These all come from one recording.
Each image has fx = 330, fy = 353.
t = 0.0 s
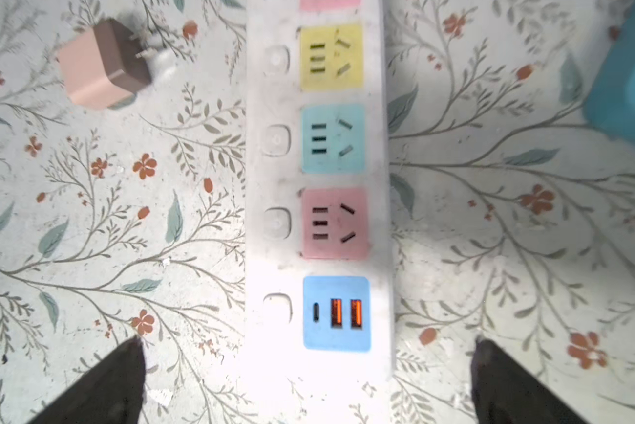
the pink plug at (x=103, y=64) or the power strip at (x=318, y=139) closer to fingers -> the power strip
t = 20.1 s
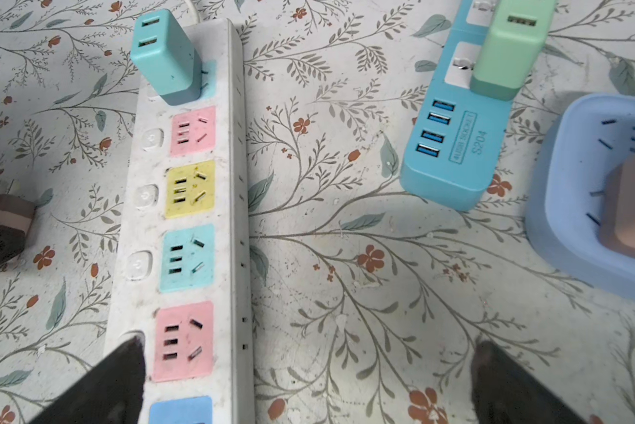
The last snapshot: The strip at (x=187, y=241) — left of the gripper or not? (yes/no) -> yes
